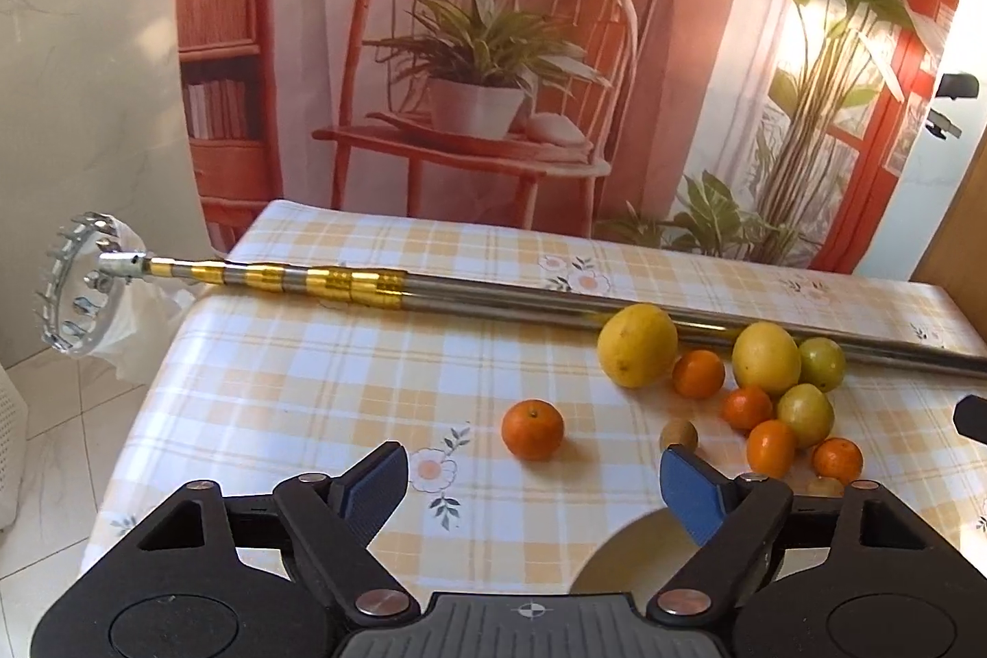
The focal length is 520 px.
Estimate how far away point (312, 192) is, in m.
0.789
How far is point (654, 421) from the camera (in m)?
0.345
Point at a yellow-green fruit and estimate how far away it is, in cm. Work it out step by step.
Position in the image: (639, 340)
Opposite edges: (602, 367), (673, 324)
Span in pixels = √((673 − 602)² + (367 − 324)²) = 83 px
Actual span ≈ 5.9 cm
Depth = focal length × actual span / span in pixels = 520 × 5.9 / 83 = 37.0 cm
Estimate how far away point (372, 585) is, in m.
0.063
